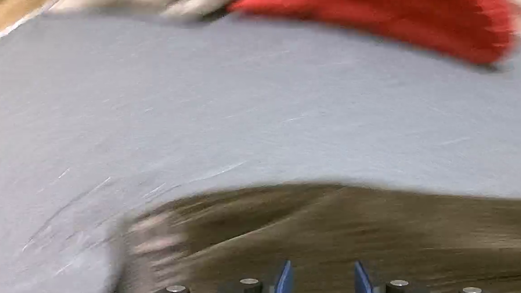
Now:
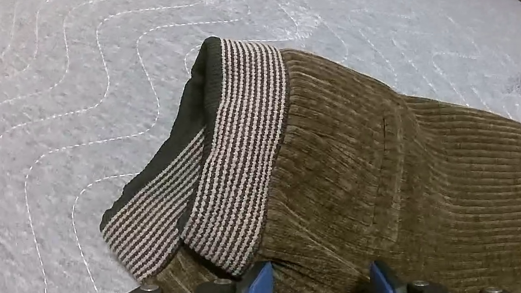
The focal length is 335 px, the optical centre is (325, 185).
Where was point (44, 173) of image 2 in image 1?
out of view
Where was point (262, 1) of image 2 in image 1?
hidden
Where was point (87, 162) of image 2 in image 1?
out of view
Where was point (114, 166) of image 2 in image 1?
out of view
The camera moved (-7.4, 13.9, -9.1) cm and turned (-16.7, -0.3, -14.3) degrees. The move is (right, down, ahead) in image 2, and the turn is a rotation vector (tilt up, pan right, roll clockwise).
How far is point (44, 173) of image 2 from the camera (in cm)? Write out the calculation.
Same point in image 1: out of view, so can't triangulate
Estimated depth ≈ 17.1 cm
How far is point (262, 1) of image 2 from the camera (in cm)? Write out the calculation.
Same point in image 1: hidden, so can't triangulate
Estimated depth ≈ 30.7 cm
